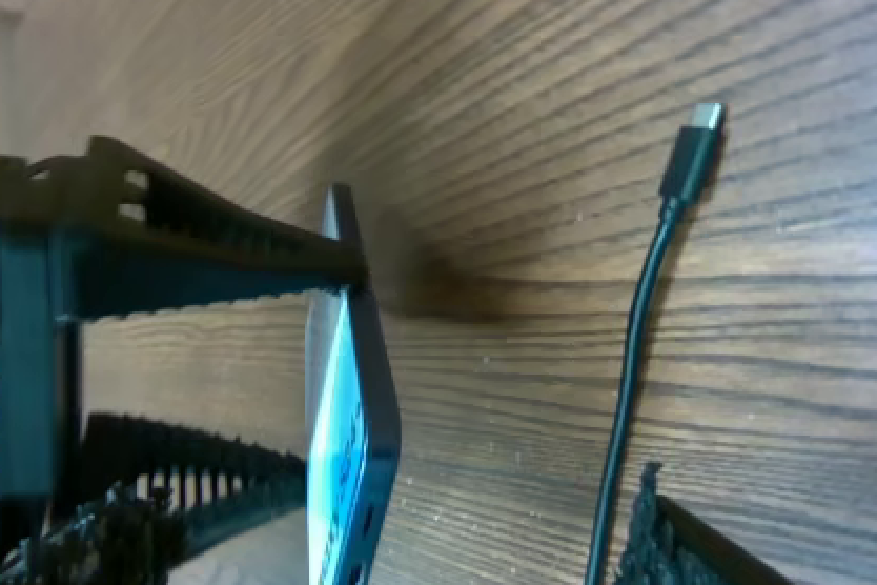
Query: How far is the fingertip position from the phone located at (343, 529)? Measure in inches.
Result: 1.9 inches
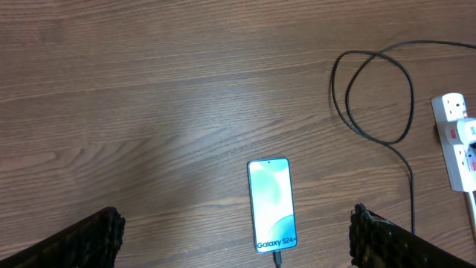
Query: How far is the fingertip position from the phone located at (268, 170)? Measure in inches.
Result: 13.2 inches
